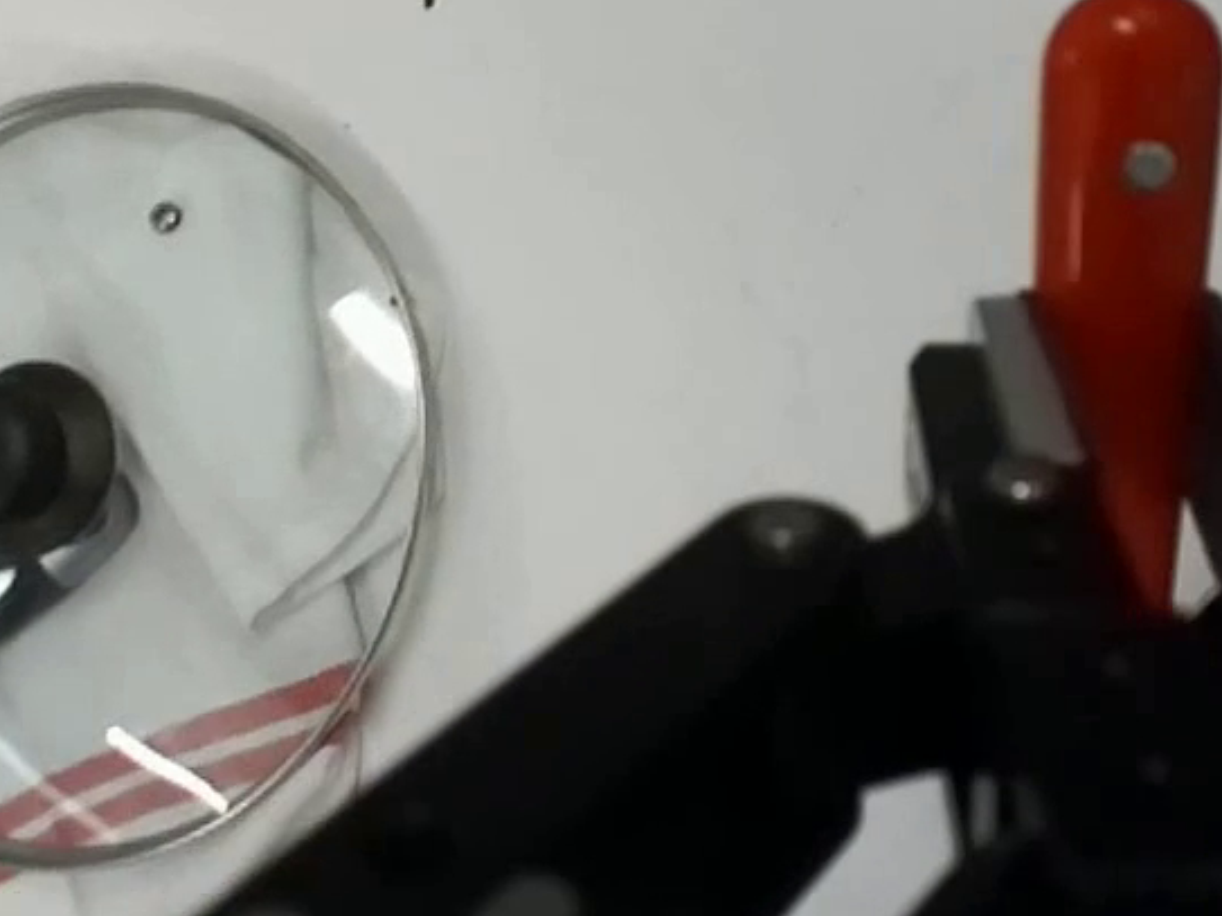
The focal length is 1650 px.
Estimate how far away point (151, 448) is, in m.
0.503
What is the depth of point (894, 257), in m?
0.466
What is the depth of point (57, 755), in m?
0.533
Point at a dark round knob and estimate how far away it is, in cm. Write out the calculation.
Location: (16, 433)
Edge pixels: (13, 367), (13, 552)
Apparent size = 552 - 367 = 185 px
Real size ≈ 5.3 cm
Distance from the camera = focal length × real size / apparent size = 1650 × 5.3 / 185 = 47.3 cm
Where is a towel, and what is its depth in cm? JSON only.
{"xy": [127, 246], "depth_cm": 52.0}
